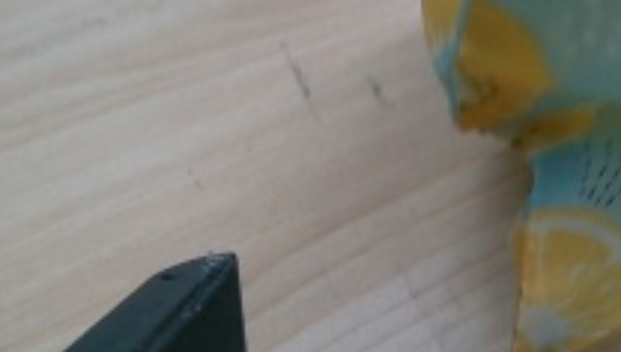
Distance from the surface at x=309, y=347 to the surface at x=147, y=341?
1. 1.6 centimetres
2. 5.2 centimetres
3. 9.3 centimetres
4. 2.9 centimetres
3. 9.3 centimetres
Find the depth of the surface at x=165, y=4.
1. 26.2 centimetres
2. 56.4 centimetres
1. 26.2 centimetres
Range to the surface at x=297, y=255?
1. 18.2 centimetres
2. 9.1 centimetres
1. 18.2 centimetres
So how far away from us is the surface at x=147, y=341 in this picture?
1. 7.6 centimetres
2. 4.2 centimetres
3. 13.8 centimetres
1. 7.6 centimetres
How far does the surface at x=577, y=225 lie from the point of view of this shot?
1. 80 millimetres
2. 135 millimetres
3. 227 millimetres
2. 135 millimetres
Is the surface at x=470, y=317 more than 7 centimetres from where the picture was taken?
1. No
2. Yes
2. Yes
